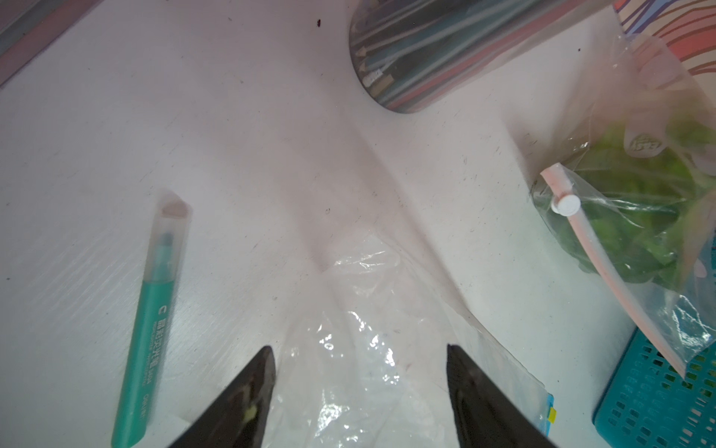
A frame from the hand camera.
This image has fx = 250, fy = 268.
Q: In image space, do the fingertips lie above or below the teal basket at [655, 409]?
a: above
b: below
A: a
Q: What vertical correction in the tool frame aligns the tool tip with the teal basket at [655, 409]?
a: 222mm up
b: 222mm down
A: b
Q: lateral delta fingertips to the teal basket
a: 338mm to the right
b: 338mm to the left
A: a
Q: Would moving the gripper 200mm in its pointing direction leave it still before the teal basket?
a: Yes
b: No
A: b
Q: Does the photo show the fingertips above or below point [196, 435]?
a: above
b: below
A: a
